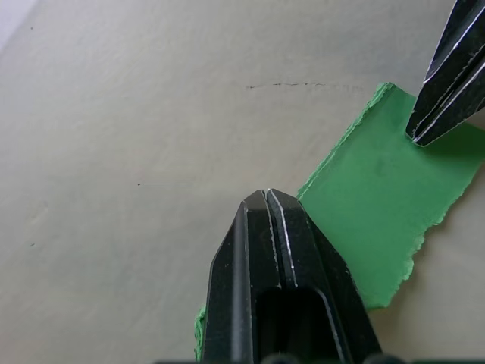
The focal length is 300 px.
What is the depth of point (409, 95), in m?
0.11
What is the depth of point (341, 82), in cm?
12.3
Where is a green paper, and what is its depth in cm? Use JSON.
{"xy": [381, 189], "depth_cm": 10.1}
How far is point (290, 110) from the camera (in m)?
0.12
